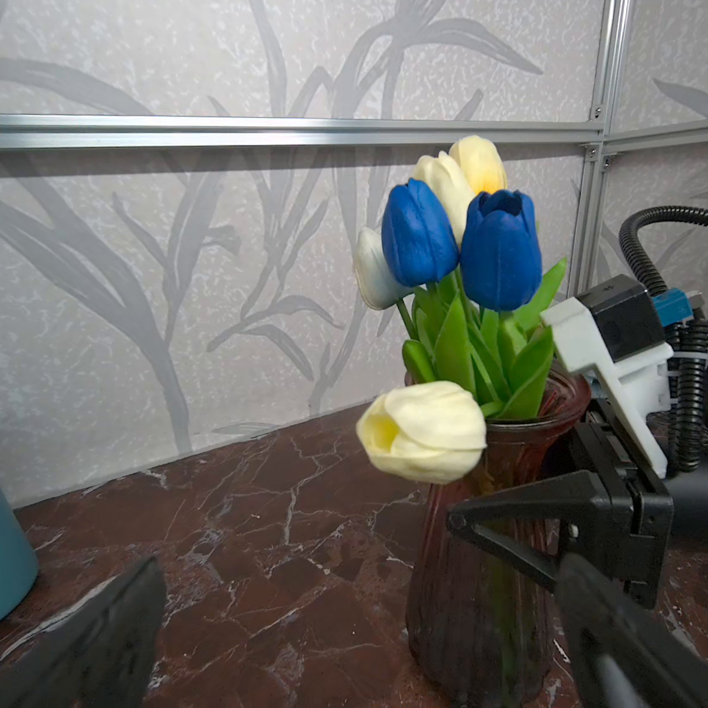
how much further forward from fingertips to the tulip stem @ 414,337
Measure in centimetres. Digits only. 12.9
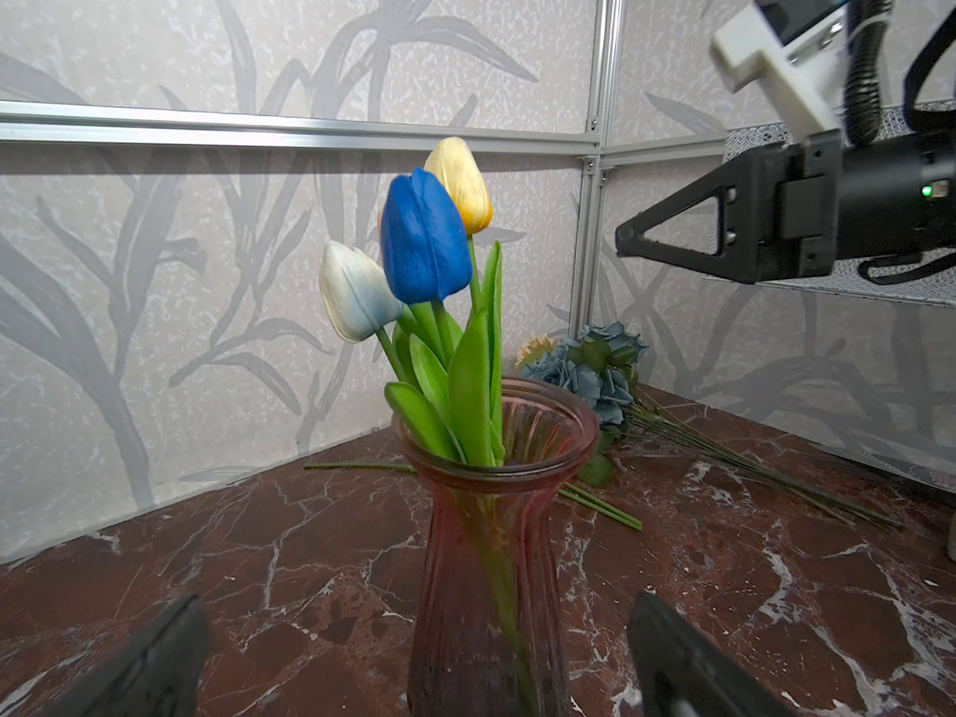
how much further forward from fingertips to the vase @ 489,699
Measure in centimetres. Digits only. 6.7
